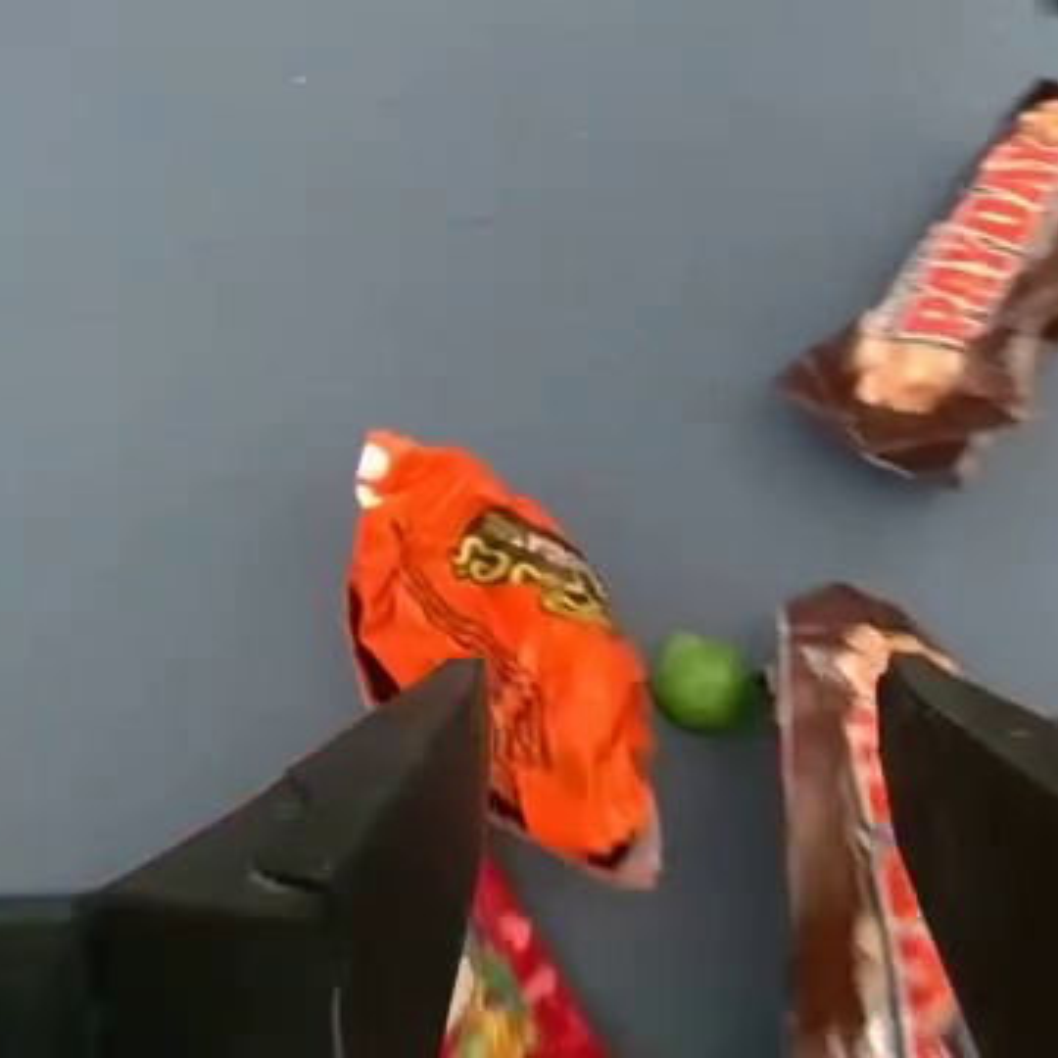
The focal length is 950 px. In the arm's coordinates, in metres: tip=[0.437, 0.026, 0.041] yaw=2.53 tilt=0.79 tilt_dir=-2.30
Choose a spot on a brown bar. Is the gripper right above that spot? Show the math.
Brown bar: at (841, 824)
Spot straight below the gripper: (658, 729)
Error right in the image ≈ 0.022 m
Error up in the image ≈ -0.012 m
Image right, in the arm's axes = (cos(yaw), sin(yaw)) = (cos(2.53), sin(2.53)) = (-0.819, 0.574)
Image up, in the arm's axes = (-sin(yaw), cos(yaw)) = (-0.574, -0.819)
Move = error right * image right + error up * image up = 0.022 * (-0.819, 0.574) + (-0.012) * (-0.574, -0.819) = (-0.011, 0.022) m
Target = tip + move = (0.437, 0.026) + (-0.011, 0.022) = (0.426, 0.048) m
Length of the move = sqrt((-0.011)^2 + 0.022^2) = 0.025 m
Lined up (within 0.02 m)? 0.025 >= 0.02, so no
